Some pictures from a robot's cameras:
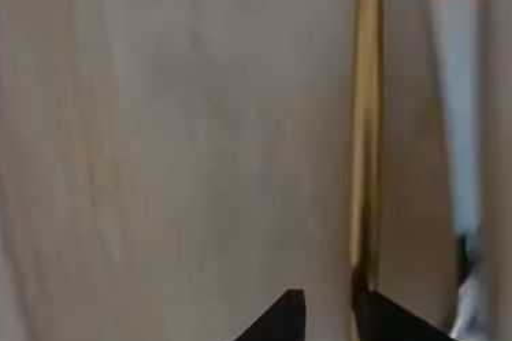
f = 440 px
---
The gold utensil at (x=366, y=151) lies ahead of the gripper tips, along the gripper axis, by 1.0 centimeters.
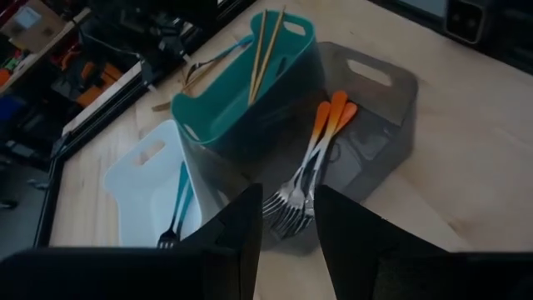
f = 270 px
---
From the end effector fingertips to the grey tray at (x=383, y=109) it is 22.3 centimeters.
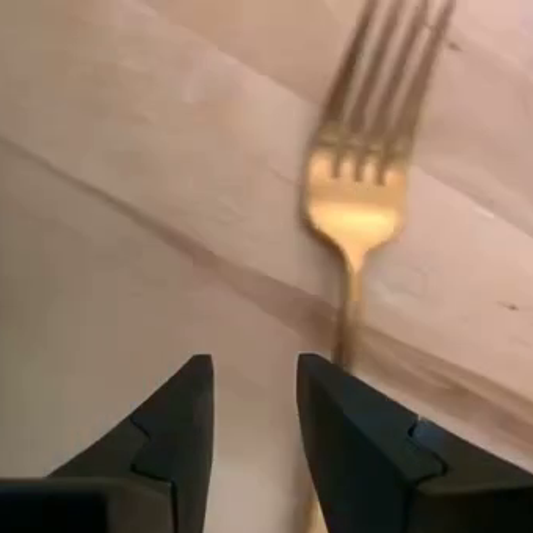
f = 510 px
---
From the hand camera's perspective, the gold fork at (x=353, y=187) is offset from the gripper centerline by 3.2 centimeters up.
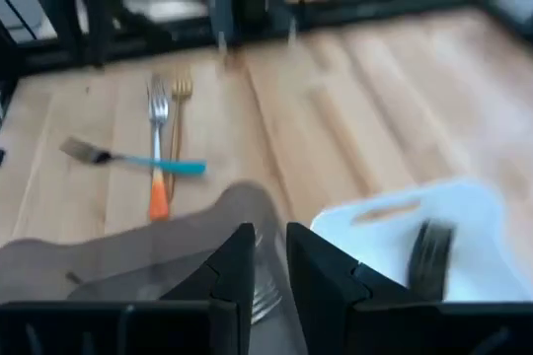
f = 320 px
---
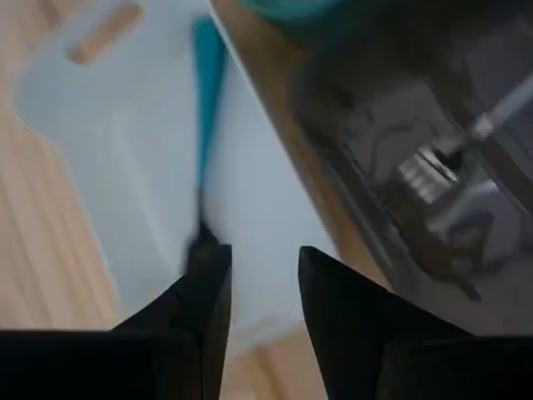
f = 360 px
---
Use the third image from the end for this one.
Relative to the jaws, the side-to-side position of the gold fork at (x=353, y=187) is 2.7 centimeters to the right.
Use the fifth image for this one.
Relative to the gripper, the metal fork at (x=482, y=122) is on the right.
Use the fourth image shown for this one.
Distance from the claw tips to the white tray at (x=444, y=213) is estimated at 20.3 centimeters.
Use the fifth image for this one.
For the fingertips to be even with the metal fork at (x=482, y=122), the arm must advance 9.1 centimeters.
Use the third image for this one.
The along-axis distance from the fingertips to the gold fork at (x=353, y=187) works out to 4.2 centimeters.
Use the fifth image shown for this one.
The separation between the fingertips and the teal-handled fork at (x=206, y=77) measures 16.9 centimeters.
